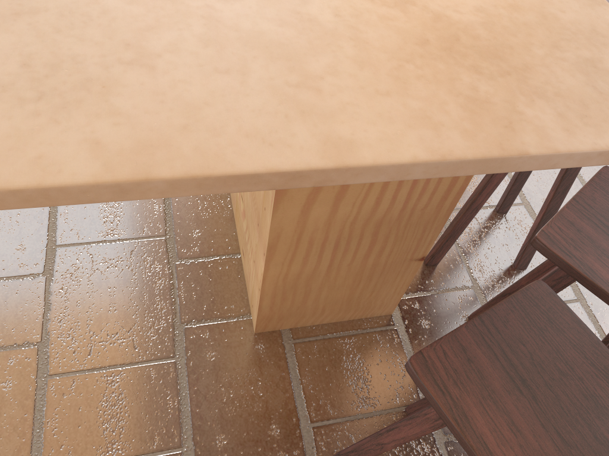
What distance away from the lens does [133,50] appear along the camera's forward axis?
2.61 feet

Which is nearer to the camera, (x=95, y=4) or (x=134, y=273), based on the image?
(x=95, y=4)

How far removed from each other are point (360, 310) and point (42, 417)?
3.61 ft

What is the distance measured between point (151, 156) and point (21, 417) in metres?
1.36

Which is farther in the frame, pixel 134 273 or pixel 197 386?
pixel 134 273

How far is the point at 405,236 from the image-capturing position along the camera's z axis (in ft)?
5.18

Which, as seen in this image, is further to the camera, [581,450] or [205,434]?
[205,434]

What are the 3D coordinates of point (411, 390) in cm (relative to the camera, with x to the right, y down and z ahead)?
(38, 57, 186)

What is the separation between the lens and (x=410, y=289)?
6.93 ft

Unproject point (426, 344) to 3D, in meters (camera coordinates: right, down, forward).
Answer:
(0.46, 0.44, 1.98)

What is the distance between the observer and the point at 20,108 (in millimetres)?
694

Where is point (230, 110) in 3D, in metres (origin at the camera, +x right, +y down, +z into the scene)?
(-0.11, -0.17, 0.75)

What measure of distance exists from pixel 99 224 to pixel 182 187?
1.56 m

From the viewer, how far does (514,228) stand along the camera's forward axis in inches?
93.9

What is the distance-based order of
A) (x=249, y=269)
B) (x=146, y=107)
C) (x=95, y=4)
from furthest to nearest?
(x=249, y=269), (x=95, y=4), (x=146, y=107)

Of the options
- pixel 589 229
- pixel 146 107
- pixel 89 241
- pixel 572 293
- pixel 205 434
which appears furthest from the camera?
pixel 572 293

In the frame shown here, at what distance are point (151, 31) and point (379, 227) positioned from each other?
871 millimetres

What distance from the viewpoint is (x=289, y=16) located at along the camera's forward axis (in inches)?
35.8

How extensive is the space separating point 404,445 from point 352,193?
0.92m

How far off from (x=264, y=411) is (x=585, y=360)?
104cm

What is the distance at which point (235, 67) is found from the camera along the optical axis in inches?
31.7

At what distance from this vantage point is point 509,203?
2.37 m

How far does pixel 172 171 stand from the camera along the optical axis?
666 millimetres
